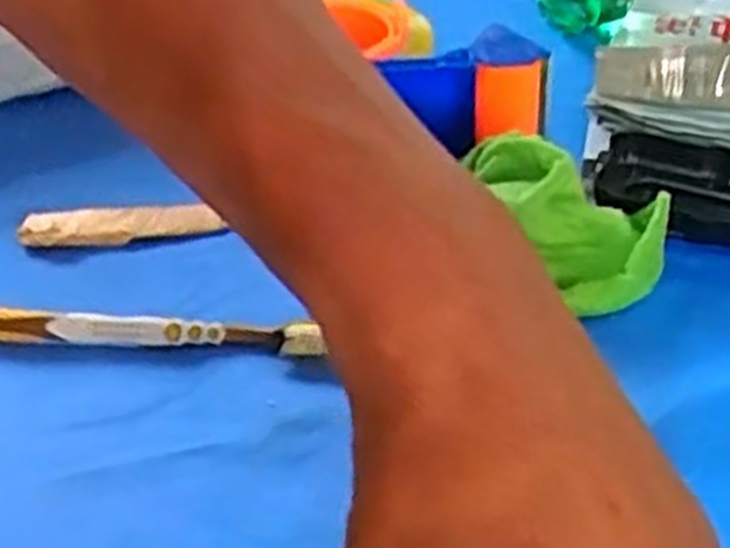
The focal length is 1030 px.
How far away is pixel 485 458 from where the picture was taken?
0.197 metres

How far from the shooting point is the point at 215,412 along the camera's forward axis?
1.431ft

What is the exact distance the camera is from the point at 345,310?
0.217 metres

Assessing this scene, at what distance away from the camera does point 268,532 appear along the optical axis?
0.389 m

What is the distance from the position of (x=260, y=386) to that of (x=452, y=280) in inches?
9.49

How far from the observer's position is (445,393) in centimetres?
20.5

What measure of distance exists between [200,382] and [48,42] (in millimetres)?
187

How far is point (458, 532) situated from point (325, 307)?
57mm

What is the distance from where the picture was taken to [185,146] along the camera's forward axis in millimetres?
259

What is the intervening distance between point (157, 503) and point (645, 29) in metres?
0.421

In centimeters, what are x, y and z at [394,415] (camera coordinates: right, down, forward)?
(0.6, 2.9, 20.7)

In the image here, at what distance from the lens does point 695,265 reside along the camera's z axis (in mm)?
490

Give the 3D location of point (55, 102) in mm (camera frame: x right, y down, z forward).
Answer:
(-162, -89, 602)

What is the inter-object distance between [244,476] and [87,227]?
0.174 meters

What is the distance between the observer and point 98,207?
531mm

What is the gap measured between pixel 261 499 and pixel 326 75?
20.6 cm

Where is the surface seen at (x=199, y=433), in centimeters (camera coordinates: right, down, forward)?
(-6.6, 6.5, 42.9)

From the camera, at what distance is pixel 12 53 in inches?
22.93
